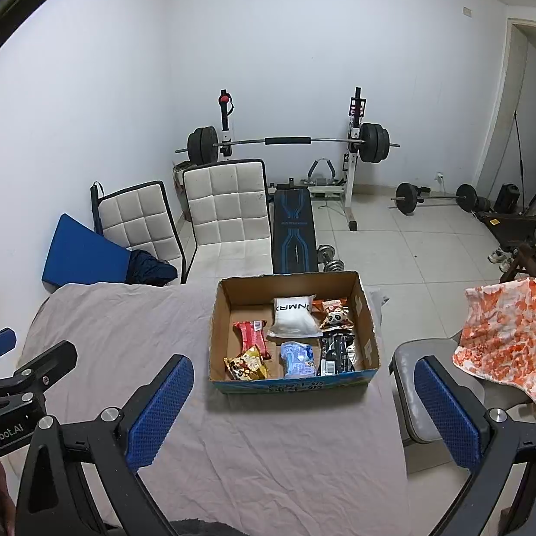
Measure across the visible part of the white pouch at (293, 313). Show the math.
True size ≈ 9.6 cm
Edges: (293, 297), (295, 338)
Apparent size = √((295 − 293)² + (338 − 297)²) = 41 px
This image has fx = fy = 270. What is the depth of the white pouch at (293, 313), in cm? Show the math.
Depth = focal length × true size ÷ apparent size = 270 × 9.6 ÷ 41 = 63.2 cm
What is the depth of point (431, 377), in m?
0.095
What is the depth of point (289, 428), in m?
0.488
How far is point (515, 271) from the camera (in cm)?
157.8
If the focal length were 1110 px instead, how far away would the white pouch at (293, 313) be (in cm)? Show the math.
Depth = focal length × true size ÷ apparent size = 1110 × 9.6 ÷ 41 = 259.9 cm
